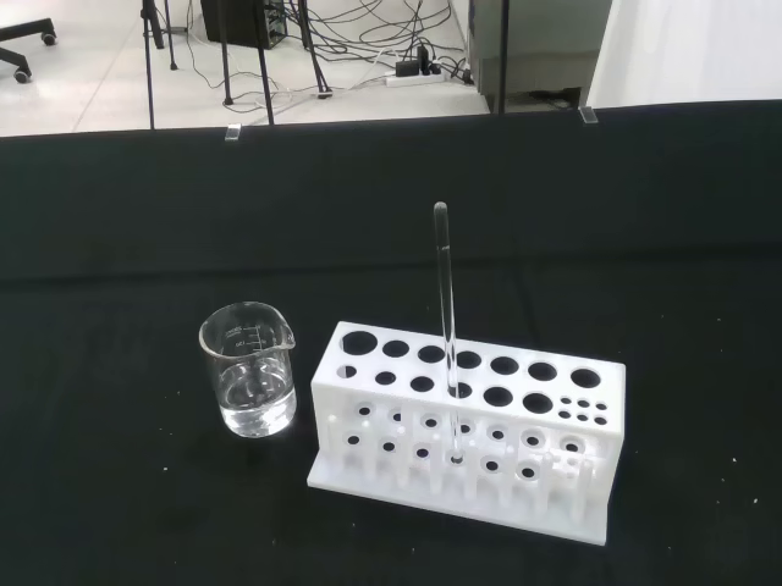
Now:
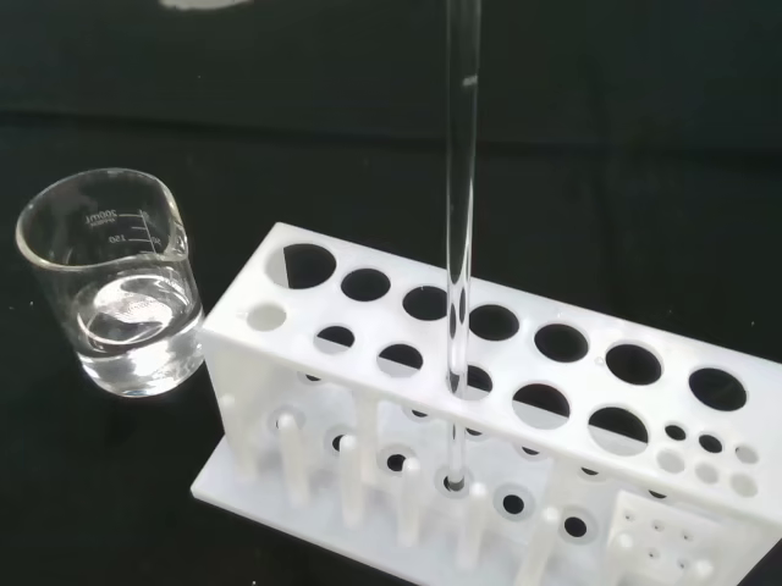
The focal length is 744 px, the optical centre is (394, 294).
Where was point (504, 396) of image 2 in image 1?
[479, 394]
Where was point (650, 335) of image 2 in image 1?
[549, 356]
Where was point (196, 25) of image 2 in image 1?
[236, 202]
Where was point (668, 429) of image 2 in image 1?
[562, 399]
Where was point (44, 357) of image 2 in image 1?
[196, 422]
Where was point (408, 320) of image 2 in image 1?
[422, 364]
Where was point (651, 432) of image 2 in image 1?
[554, 402]
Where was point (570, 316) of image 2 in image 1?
[507, 352]
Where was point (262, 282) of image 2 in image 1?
[339, 353]
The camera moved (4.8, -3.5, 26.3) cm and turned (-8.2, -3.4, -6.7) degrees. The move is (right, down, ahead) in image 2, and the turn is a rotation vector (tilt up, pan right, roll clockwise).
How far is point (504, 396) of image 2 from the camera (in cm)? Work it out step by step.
In image 1: (479, 394)
Lens distortion: small
With the camera's turn undone = (479, 394) rotated by (8.2, 3.4, 6.7) degrees = (517, 299)
Disparity in y = 299 - 396 = -97 px
Pixels from centre = 299 - 294 = 5 px
Depth = (focal length × move down - pixels from centre × move ahead) / disparity = (744 × (-3.5) - 5 × 26.3) / (-97) = (-2604 - 131.5) / (-97) = -2735.5 / (-97) = 28.2 cm
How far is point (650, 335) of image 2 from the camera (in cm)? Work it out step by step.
In image 1: (549, 356)
Lens distortion: small
With the camera's turn undone = (549, 356) rotated by (8.2, 3.4, 6.7) degrees = (593, 270)
Disparity in y = 270 - 335 = -65 px
Pixels from centre = 270 - 294 = -24 px
Depth = (focal length × move down - pixels from centre × move ahead) / disparity = (744 × (-3.5) - (-24) × 26.3) / (-65) = (-2604 - (-631.2)) / (-65) = -1972.8 / (-65) = 30.4 cm
